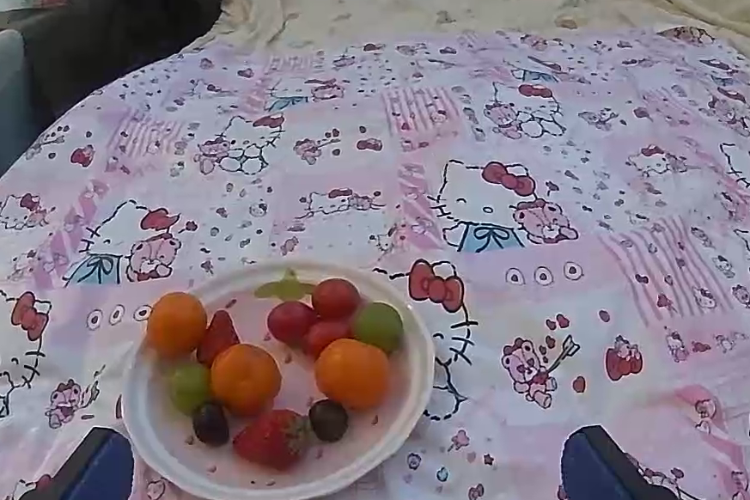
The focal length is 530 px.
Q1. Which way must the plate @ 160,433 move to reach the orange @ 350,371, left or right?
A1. right

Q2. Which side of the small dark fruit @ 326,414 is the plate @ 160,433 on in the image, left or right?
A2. left

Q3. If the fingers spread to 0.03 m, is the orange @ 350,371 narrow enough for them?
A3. no

